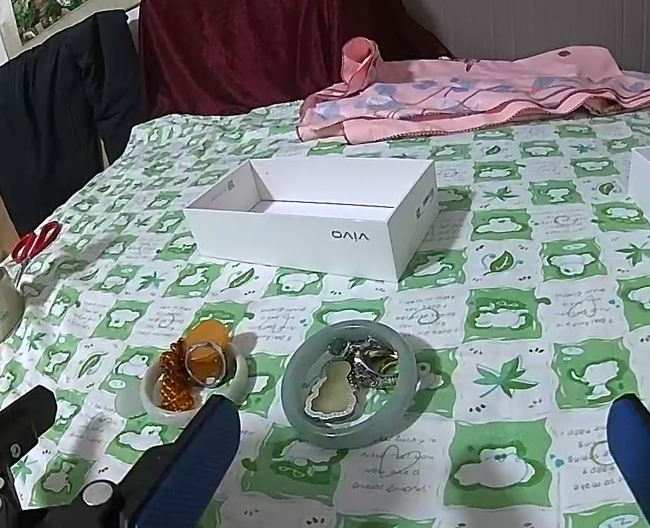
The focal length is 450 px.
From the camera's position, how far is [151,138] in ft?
2.588

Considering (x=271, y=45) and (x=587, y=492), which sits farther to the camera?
(x=271, y=45)

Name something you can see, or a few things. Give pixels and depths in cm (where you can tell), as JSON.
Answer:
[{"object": "white bangle", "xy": [156, 396]}, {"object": "pale gourd pendant", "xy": [330, 390], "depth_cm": 22.5}, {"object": "vivo box", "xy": [311, 229], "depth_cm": 29.7}]

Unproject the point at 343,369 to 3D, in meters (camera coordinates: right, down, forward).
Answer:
(0.009, 0.056, 0.232)

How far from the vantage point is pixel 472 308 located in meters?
0.248

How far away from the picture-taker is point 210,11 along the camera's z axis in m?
0.685

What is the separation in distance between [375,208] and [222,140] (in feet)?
1.207

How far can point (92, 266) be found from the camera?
1.391 feet

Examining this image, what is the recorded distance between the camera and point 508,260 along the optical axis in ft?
0.901

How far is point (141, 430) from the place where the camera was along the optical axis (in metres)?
0.234

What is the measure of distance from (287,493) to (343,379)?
69mm

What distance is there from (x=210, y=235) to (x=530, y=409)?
27.2 cm

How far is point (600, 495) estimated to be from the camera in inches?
5.39

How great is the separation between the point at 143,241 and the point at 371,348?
0.305 m

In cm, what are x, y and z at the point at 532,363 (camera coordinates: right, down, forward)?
(10.4, 5.1, 20.5)

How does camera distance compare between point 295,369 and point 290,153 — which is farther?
point 290,153

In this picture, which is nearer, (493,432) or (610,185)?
(493,432)

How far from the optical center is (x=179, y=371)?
25.1cm
